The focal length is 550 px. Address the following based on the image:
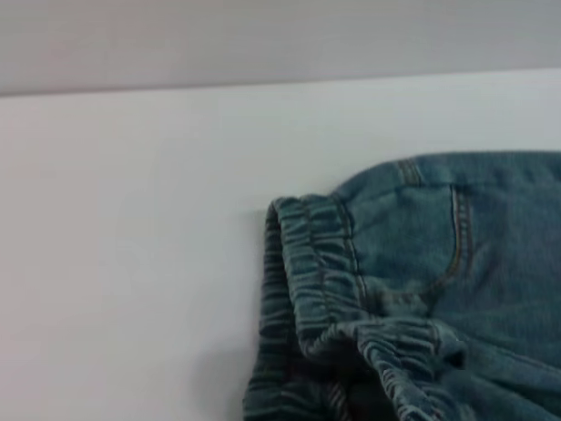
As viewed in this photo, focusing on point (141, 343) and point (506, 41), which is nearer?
point (141, 343)

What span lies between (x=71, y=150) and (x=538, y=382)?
0.368 metres

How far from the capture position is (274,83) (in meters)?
0.492

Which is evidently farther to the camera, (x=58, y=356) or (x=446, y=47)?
(x=446, y=47)

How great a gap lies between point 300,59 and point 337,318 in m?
0.236

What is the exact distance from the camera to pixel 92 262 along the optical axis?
381 millimetres

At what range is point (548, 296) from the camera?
14.50 inches

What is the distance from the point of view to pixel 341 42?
457mm

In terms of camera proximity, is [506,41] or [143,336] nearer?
[143,336]

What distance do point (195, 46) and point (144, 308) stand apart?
0.706ft

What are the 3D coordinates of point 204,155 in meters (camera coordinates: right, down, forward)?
(-0.061, -0.044, 0.444)

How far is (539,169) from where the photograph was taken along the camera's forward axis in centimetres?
43.9

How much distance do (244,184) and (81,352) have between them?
0.166m

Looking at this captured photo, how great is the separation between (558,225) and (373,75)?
197 millimetres

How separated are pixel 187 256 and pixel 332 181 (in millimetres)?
127

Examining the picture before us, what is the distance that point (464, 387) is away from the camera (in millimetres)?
318

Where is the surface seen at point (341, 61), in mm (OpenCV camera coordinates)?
(52, -127, 476)

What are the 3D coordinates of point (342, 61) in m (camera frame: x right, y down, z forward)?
(0.053, -0.127, 0.476)

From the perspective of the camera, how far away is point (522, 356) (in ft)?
1.088

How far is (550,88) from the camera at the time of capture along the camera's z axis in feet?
1.633

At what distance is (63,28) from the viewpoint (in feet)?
1.397
